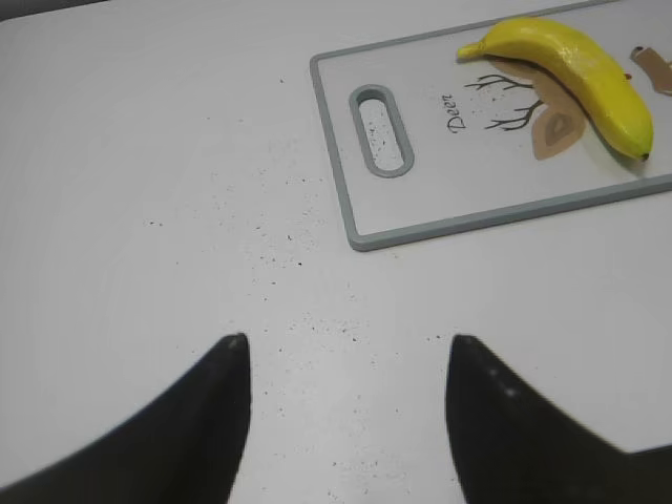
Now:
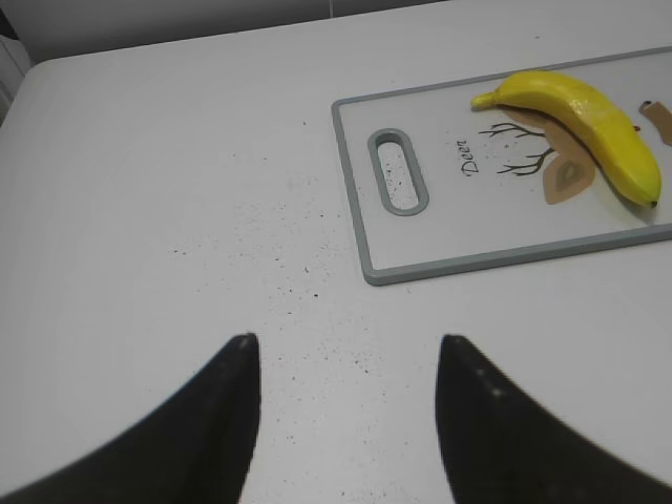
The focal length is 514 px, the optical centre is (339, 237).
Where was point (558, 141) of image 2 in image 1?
[547, 92]
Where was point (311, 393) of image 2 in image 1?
[299, 364]
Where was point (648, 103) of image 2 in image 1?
[639, 49]
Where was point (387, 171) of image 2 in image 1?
[371, 130]
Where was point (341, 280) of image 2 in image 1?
[326, 247]
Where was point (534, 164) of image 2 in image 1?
[523, 118]
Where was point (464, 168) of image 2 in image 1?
[450, 124]
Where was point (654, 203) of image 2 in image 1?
[646, 155]
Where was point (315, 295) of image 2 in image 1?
[299, 263]
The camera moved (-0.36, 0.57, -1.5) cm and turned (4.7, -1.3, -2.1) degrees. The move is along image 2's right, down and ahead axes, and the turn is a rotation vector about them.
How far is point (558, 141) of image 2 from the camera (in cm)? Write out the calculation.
Match in image 1: (547, 92)
Lens distortion: small
Corrected for the turn = (547, 92) rotated by (-4.7, 1.3, 2.1) degrees = (561, 143)
Shift in x = 561 − 558 = 3 px, too small to triangulate
Depth ≈ 46.1 cm
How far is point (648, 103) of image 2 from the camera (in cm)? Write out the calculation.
Match in image 1: (639, 49)
Lens distortion: small
Corrected for the turn = (639, 49) rotated by (-4.7, 1.3, 2.1) degrees = (653, 104)
Shift in x = 653 − 648 = 5 px, too small to triangulate
Depth ≈ 47.6 cm
